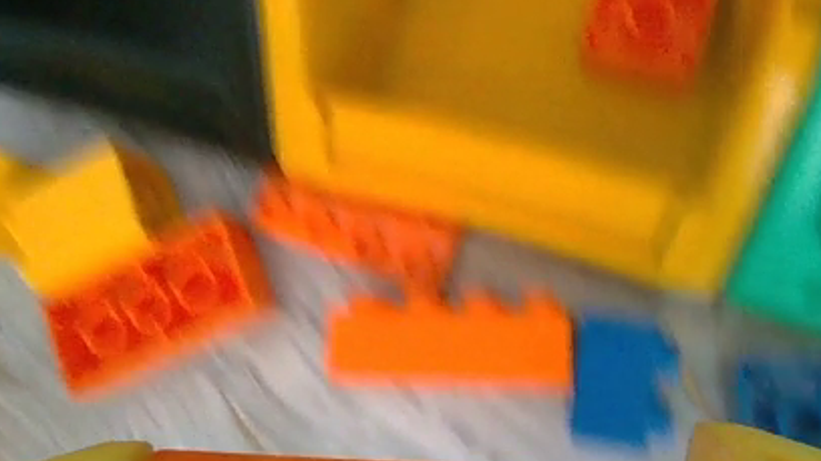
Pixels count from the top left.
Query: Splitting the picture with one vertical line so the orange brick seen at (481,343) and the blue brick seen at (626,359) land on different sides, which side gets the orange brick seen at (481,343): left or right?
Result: left
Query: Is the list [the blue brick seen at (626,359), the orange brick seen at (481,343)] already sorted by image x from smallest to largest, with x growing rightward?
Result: no
